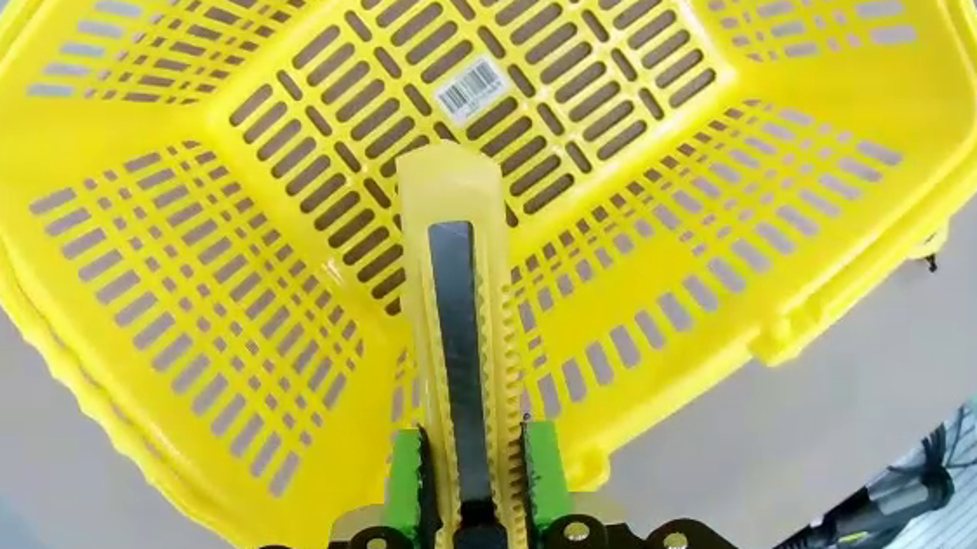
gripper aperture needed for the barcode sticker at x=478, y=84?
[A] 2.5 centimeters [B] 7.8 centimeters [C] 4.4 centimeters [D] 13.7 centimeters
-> A
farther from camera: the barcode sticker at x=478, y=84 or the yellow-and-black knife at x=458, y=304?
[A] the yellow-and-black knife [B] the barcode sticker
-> B
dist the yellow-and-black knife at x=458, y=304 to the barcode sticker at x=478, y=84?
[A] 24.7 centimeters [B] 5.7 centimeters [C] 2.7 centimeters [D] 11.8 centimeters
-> A
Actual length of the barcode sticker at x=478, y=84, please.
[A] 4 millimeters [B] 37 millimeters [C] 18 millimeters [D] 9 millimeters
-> B
